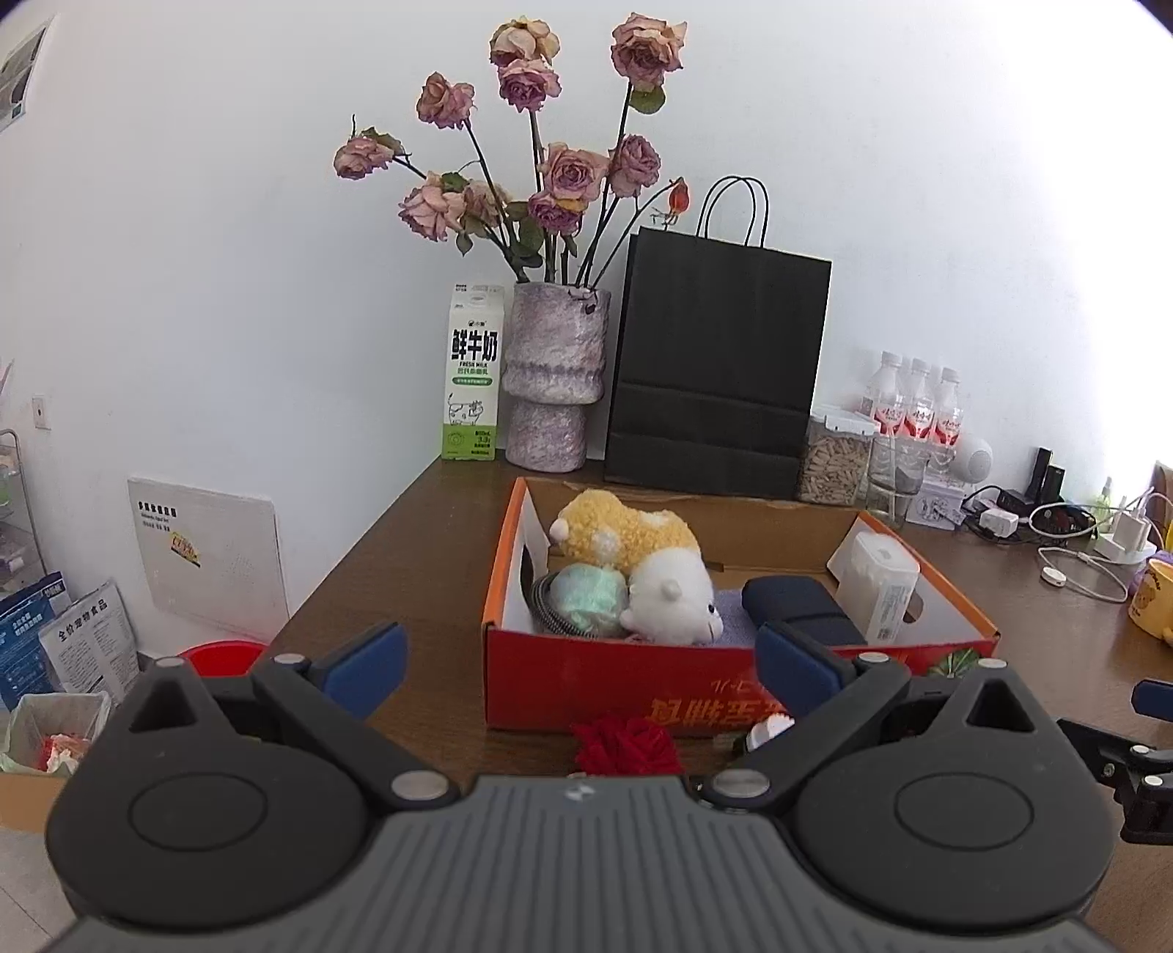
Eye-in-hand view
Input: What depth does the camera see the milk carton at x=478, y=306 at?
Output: 66.0 cm
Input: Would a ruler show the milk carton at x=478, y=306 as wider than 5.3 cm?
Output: yes
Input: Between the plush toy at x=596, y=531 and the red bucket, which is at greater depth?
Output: the red bucket
